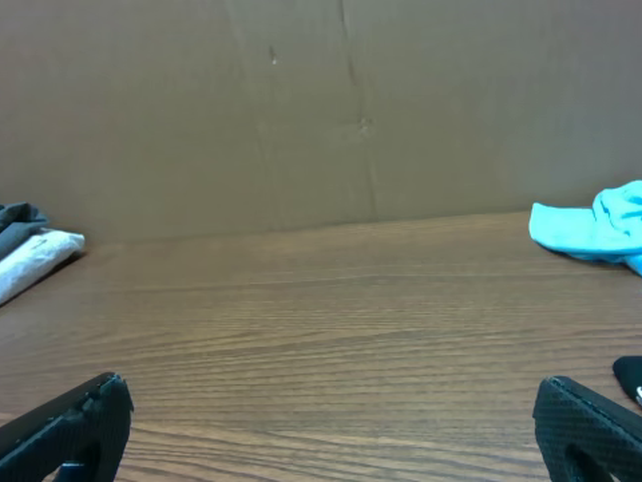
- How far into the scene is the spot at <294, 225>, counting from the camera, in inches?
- 26.7 in.
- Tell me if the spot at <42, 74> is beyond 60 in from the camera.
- No.
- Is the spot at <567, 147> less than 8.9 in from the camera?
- No.
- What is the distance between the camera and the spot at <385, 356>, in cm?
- 37.8 cm.
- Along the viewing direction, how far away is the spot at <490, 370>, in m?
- 0.340 m.
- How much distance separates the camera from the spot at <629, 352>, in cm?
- 32.7 cm.
